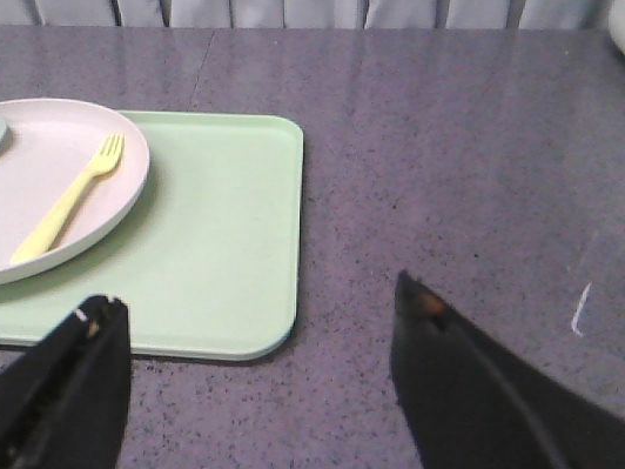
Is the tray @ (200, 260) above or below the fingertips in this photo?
above
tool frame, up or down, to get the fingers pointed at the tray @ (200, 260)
down
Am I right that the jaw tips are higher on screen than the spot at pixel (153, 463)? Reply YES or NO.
YES
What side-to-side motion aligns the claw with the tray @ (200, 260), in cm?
left 3.6 cm
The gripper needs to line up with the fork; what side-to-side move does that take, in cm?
left 12.5 cm
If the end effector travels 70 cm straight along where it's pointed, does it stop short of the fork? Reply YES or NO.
NO
